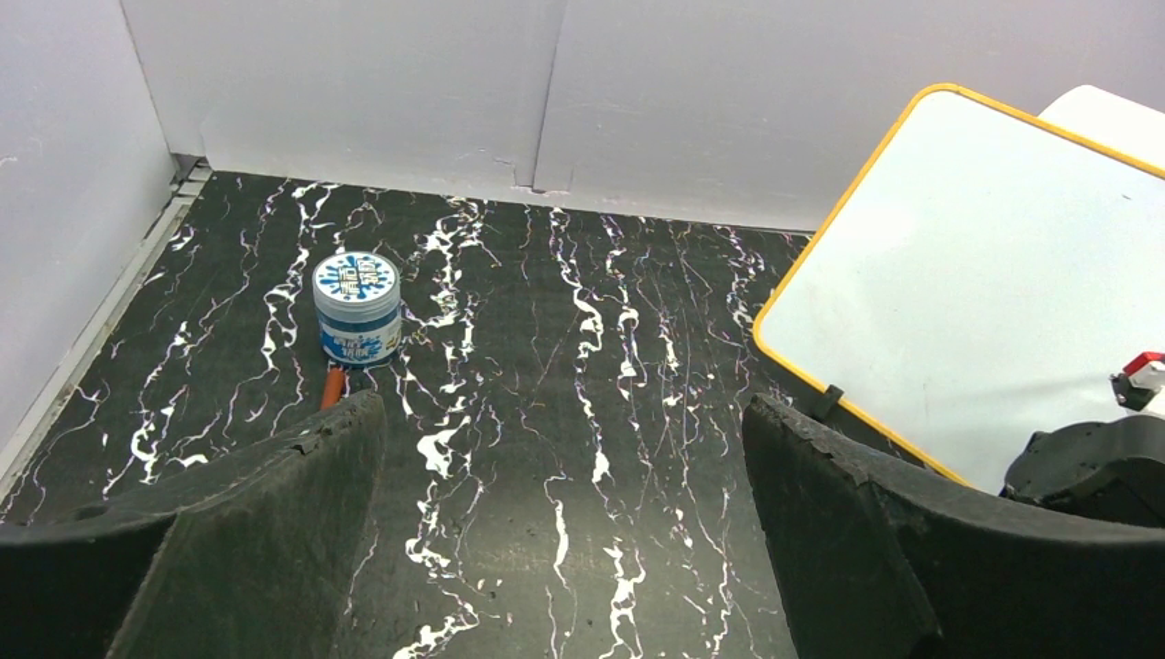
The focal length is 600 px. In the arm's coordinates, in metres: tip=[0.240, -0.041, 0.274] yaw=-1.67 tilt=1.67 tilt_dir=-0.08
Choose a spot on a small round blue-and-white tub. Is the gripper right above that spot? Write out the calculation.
Small round blue-and-white tub: at (357, 275)
Spot straight below the gripper: below the image
Offset right in the image ≈ -0.126 m
Offset up in the image ≈ 0.267 m
Image right, in the arm's axes = (cos(yaw), sin(yaw)) = (cos(-1.67), sin(-1.67)) = (-0.099, -0.995)
Image up, in the arm's axes = (-sin(yaw), cos(yaw)) = (0.995, -0.099)
Move = offset right × image right + offset up × image up = -0.126 × (-0.099, -0.995) + 0.267 × (0.995, -0.099) = (0.278, 0.099) m
New position = tip + move = (0.240, -0.041) + (0.278, 0.099) = (0.518, 0.058) m
Distance to move = √(0.278² + 0.099²) = 0.295 m
Lined up (within 0.02 m)? 0.295 ≥ 0.02, so no
